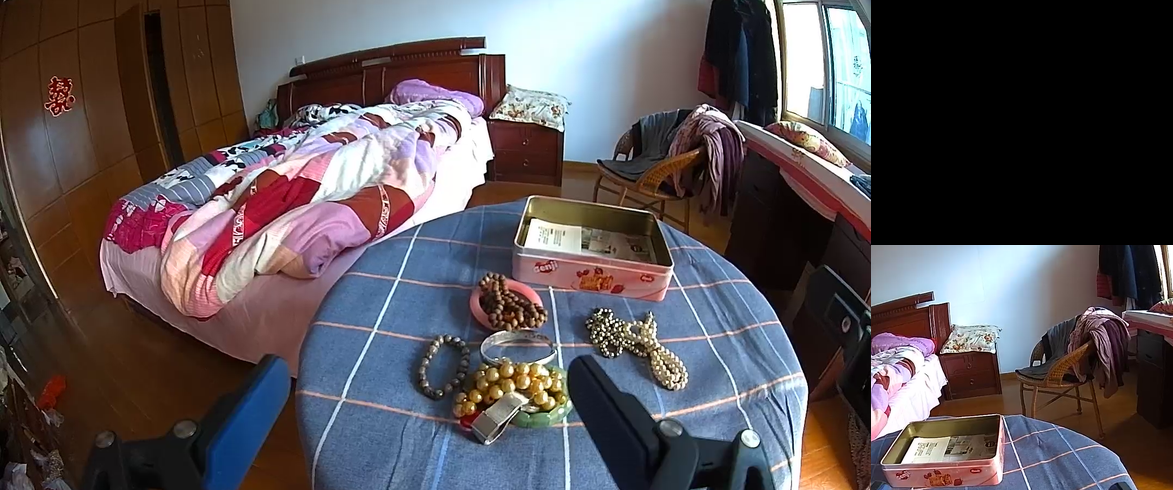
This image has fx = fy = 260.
What is the depth value of the open rectangular biscuit tin at 943,452?

0.45 metres

What is the depth value of the spot at pixel 998,465?

0.36 metres

What is the depth value of the spot at pixel 1097,383?

1.31 metres

What is the depth value of the spot at pixel 929,282?

2.43 metres

What is the depth value of the spot at pixel 990,305?

2.56 metres

What is the depth value of the spot at pixel 1081,308?

2.68 metres

